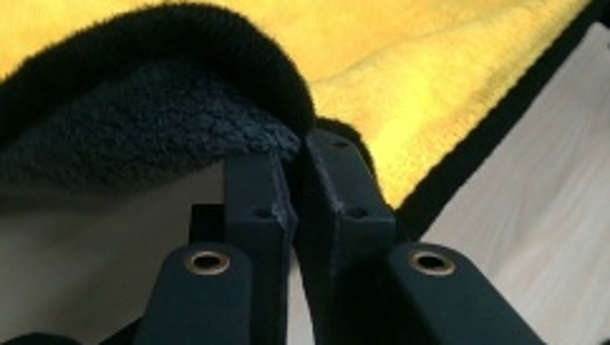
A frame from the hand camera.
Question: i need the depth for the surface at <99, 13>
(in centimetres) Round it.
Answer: About 26 centimetres.

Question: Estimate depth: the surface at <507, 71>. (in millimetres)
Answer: About 232 millimetres.

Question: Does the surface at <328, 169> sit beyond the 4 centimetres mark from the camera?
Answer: Yes.

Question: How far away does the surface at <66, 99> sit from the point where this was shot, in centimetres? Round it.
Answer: About 12 centimetres.

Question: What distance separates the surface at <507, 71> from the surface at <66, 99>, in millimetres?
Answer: About 180 millimetres.

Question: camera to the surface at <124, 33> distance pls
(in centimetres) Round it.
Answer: About 10 centimetres.

